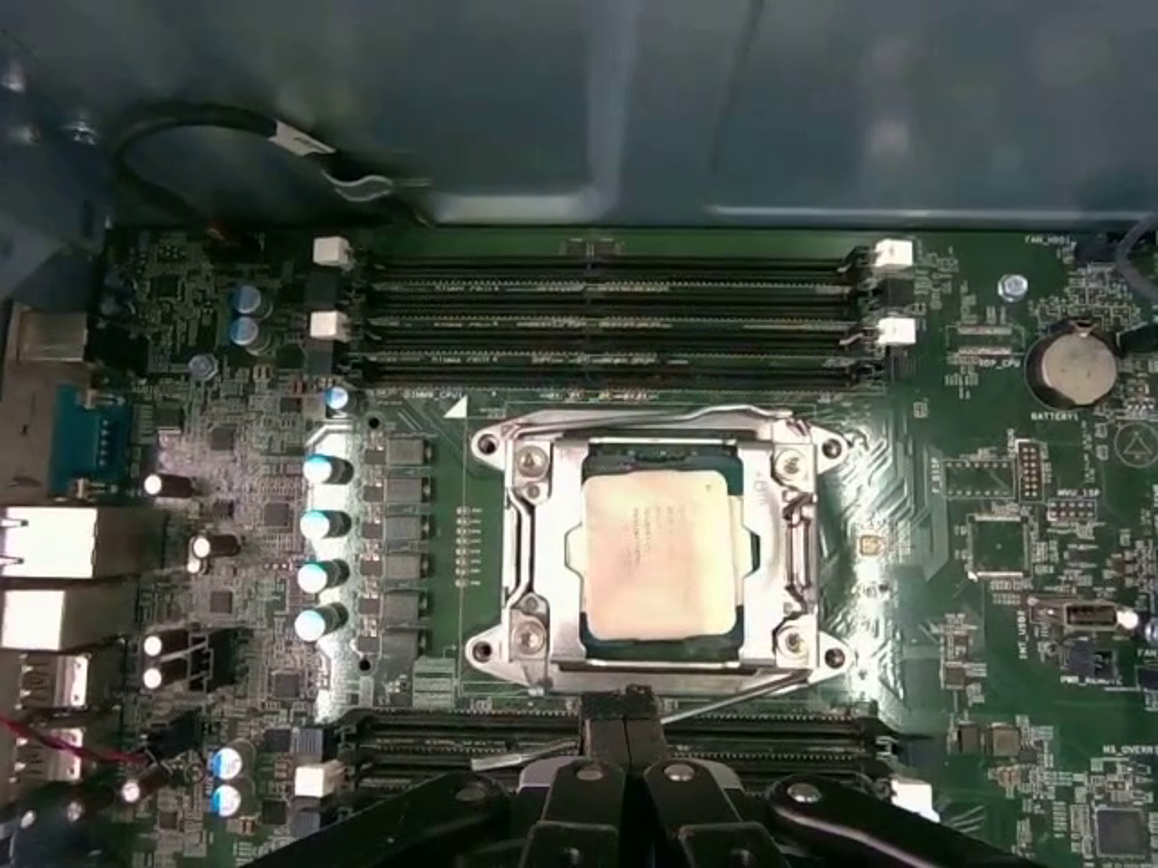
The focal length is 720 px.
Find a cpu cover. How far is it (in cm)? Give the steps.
Position in the image: (791, 545)
Edge pixels: (505, 551), (816, 551)
Size in the image = 816 − 505 = 311 px
Physical size ≈ 8.2 cm
Depth = focal length × physical size ÷ size in the image = 720 × 8.2 ÷ 311 = 19.0 cm
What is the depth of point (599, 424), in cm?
19.4
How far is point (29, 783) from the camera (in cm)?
17.9
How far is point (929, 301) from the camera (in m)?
0.20
